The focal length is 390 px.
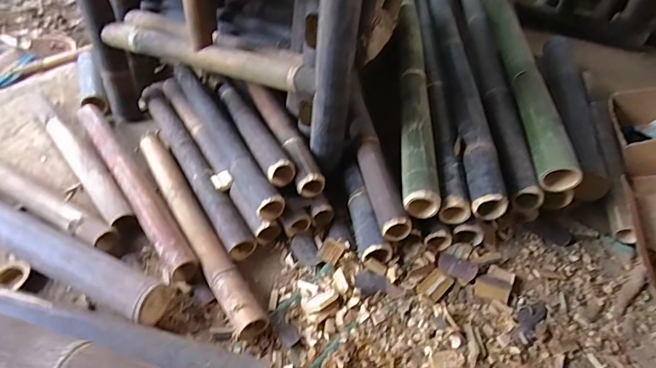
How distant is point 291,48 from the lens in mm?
907

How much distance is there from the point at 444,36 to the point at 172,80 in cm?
83.9

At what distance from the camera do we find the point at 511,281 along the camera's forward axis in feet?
2.41

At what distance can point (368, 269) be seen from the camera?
2.487ft

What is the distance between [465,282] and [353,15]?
0.53m

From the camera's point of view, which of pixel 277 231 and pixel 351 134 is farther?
pixel 351 134

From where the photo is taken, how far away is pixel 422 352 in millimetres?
653

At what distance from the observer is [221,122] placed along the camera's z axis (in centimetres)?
91.3

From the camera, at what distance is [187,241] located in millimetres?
759

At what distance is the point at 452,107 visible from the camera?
0.96m

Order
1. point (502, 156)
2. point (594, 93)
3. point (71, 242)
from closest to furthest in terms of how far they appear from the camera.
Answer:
point (71, 242)
point (502, 156)
point (594, 93)

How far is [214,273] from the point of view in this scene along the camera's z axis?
2.305 feet

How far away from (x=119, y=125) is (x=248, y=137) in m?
0.46

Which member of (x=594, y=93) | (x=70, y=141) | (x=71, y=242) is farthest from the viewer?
(x=594, y=93)

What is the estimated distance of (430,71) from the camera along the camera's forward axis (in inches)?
43.54

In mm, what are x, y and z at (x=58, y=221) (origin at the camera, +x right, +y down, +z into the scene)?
(-550, 76, 788)

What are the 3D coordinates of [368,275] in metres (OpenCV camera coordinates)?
(0.079, 0.176, 0.750)

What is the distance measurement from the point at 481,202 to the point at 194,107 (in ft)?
2.40

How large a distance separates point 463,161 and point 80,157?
34.27 inches

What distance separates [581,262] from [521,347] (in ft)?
0.81

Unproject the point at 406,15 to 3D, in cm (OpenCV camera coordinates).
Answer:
(25.6, -55.2, 127.0)

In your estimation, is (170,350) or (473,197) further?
(473,197)
